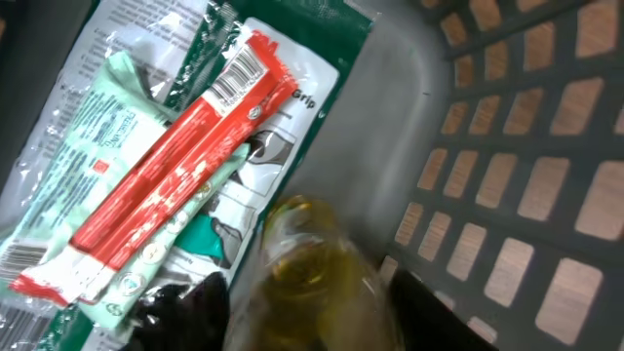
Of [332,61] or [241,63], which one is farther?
[332,61]

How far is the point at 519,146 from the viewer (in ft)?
0.462

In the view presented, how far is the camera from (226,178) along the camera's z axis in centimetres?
17.1

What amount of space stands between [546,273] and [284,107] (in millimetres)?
140

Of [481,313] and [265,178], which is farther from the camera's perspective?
[265,178]

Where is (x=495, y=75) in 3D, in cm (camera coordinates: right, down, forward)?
(9.6, -5.3, 16.5)

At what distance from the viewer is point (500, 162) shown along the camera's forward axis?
0.483ft

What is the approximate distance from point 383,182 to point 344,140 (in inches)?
1.48

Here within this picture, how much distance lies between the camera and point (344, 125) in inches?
7.73

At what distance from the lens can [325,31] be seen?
187 millimetres

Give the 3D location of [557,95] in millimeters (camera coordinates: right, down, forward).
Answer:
(102, -34, 131)

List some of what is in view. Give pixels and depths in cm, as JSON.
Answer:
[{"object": "basket wall", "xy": [507, 195], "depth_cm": 13.7}, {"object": "red packet", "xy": [180, 172], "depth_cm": 14.4}]

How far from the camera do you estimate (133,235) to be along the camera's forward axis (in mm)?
139

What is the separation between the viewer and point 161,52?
166 mm

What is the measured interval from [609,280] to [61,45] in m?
0.248

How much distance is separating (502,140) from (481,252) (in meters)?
0.054

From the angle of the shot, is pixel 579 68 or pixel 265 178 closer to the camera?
pixel 579 68

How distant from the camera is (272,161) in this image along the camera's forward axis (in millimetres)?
179
